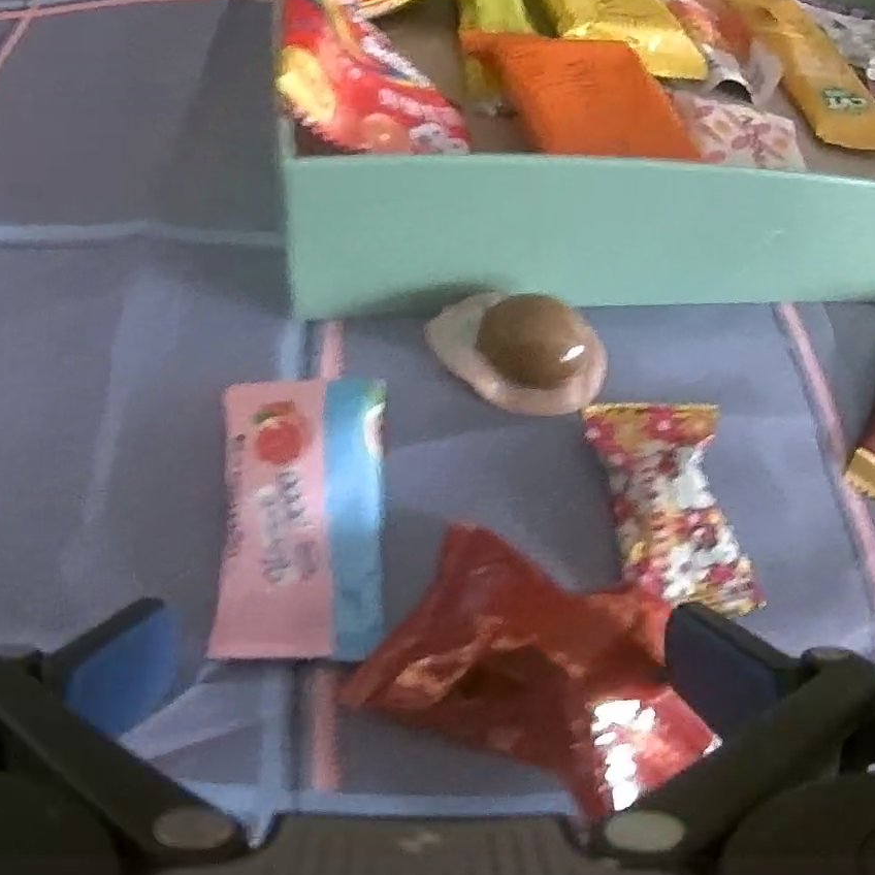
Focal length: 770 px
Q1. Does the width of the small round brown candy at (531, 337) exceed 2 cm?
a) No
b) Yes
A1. b) Yes

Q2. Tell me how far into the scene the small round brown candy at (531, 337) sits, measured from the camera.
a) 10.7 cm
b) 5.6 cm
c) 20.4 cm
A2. c) 20.4 cm

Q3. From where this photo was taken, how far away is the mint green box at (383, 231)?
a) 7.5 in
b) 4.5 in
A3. a) 7.5 in

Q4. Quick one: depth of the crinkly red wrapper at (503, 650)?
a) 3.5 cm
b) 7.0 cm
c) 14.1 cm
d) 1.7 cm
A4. c) 14.1 cm

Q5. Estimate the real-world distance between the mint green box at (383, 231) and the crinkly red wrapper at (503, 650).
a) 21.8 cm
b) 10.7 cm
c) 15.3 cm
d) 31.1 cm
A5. b) 10.7 cm

